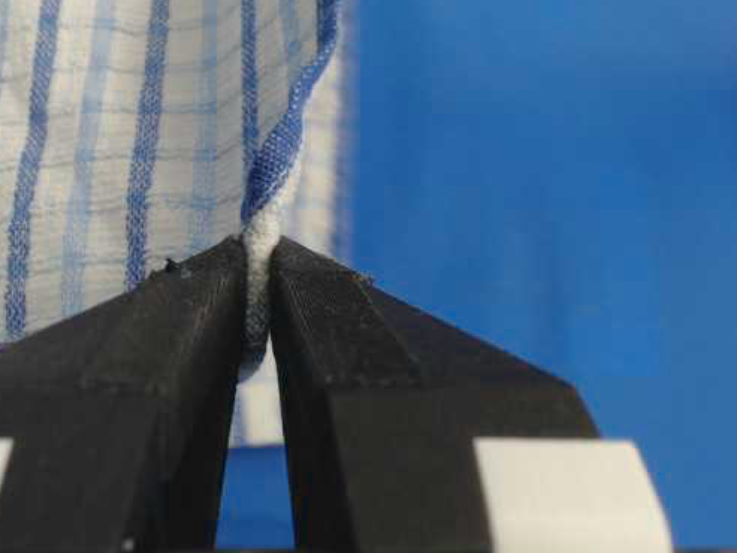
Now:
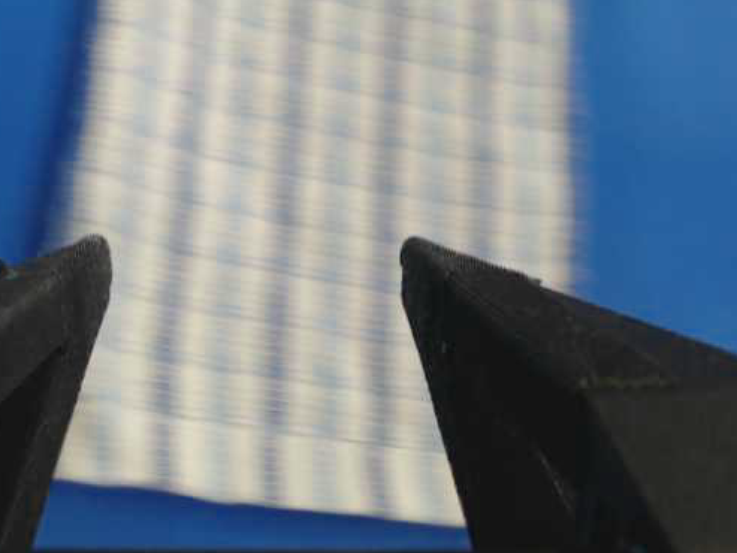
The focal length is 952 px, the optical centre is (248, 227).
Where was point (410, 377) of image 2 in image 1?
hidden
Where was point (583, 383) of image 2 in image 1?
on the gripper
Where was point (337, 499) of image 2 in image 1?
hidden
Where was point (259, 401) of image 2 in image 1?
hidden
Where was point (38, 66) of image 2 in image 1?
out of view
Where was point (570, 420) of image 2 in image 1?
on the gripper
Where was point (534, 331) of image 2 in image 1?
on the gripper
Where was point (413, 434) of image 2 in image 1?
hidden
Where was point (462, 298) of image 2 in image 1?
on the gripper
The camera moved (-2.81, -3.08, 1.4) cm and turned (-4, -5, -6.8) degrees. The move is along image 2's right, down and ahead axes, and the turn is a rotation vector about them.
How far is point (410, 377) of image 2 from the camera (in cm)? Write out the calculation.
In image 1: hidden, so can't triangulate
Estimated depth ≈ 24.4 cm
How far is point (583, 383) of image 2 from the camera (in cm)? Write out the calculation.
In image 1: it moves with the camera, so can't triangulate
Estimated depth ≈ 9.5 cm
